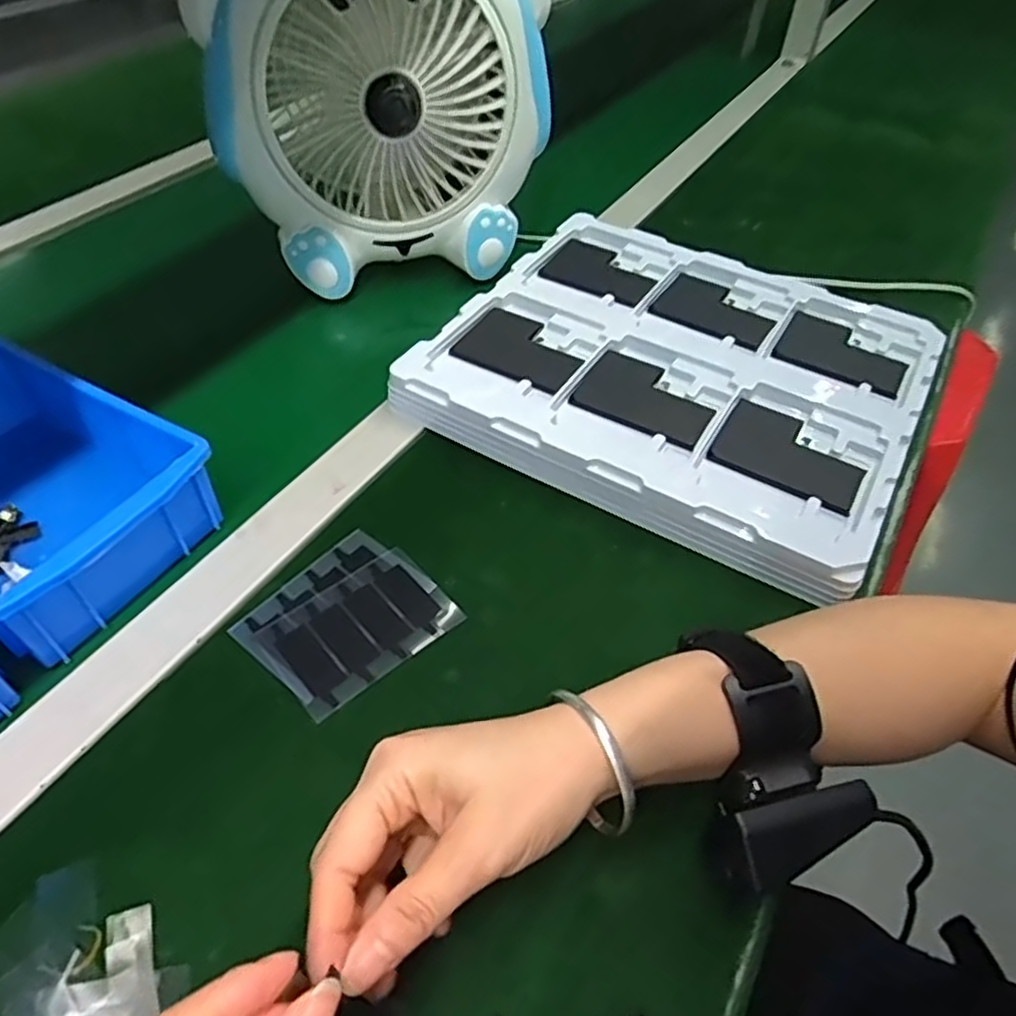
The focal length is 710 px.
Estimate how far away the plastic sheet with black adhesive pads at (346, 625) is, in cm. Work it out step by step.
Edge pixels: (278, 679), (419, 568)
Actual size: about 9.8 cm
Size in pixels = sqrt((419 - 278)^2 + (679 - 568)^2) = 179 px
Distance = focal length * actual size / size in pixels = 710 * 9.8 / 179 = 38.9 cm
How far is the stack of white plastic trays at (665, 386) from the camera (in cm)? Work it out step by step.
Edge pixels: (396, 358), (879, 543)
Actual size: about 38.1 cm
Size in pixels = sqrt((879 - 396)^2 + (543 - 358)^2) = 517 px
Distance = focal length * actual size / size in pixels = 710 * 38.1 / 517 = 52.3 cm
